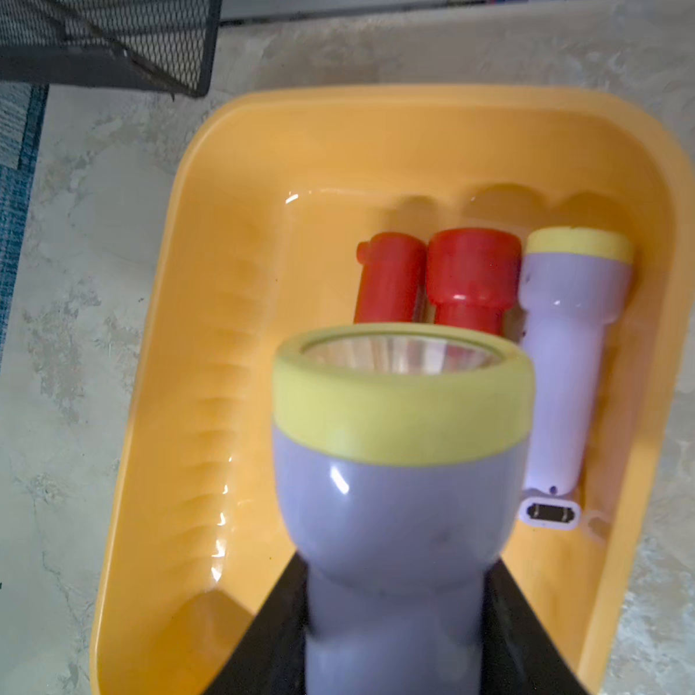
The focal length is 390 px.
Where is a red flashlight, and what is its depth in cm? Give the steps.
Position in the image: (472, 256)
Edges: (427, 273), (517, 284)
Span in pixels = sqrt((517 - 427)^2 + (284 - 273)^2) = 91 px
Real span: about 4.4 cm
Depth = focal length * real span / span in pixels = 390 * 4.4 / 91 = 18.9 cm
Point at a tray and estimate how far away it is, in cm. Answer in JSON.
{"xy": [309, 168], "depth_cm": 25.8}
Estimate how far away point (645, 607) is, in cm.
18.6
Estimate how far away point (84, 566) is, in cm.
36.5
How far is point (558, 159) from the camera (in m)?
0.17
